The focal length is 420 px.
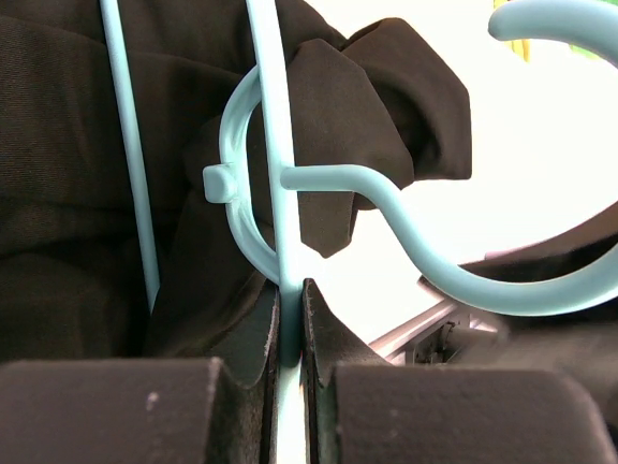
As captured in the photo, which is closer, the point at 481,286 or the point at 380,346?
the point at 481,286

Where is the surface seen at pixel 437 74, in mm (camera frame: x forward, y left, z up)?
(213, -64, 79)

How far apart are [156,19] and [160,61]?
0.019 meters

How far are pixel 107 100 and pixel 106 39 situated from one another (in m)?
0.026

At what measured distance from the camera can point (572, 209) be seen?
2.359 ft

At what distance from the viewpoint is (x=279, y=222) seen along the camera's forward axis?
0.403 feet

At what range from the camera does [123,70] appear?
0.180 m

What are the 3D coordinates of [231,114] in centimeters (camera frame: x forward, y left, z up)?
(13.2, 2.4, 3.7)

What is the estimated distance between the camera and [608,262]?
0.320 feet

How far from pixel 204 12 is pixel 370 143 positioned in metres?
0.106

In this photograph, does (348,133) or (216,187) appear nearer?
(216,187)

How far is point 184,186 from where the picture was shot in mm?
207

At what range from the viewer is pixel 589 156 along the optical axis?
0.698 m

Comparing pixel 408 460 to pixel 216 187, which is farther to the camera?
pixel 216 187

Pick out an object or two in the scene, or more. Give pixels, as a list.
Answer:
- hanger (274, 142)

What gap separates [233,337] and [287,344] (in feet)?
0.111

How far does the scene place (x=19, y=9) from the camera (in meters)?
0.155

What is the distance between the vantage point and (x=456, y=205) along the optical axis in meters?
0.526
